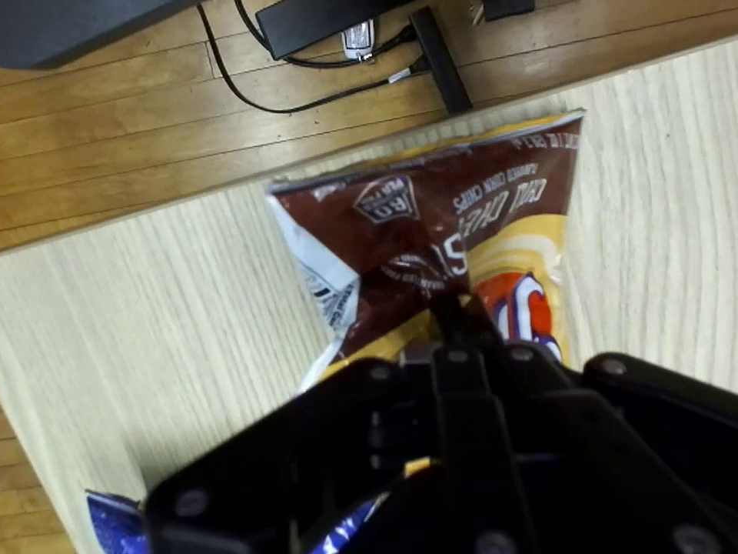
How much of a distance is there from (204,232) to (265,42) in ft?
2.423

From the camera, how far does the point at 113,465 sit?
10.34 inches

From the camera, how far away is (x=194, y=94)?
0.915m

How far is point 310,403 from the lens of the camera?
111 millimetres

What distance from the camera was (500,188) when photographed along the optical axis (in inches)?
6.48

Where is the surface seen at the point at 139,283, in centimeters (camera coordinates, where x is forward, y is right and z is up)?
(23.6, -9.7, -0.3)

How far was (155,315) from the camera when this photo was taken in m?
0.240

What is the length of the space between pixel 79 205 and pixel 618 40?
912 millimetres

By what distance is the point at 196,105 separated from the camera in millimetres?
919

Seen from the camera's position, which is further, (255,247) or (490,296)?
(255,247)

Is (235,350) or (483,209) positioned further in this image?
(235,350)

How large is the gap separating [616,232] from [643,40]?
30.19 inches

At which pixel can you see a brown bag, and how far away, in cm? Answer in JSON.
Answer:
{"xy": [428, 239], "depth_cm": 15.6}

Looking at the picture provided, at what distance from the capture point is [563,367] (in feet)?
0.429

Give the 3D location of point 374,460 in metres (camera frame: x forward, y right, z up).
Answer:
(0.125, 0.001, -0.041)

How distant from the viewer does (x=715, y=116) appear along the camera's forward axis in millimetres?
207

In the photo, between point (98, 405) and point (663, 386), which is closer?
point (663, 386)

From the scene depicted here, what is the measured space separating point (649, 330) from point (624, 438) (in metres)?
0.156
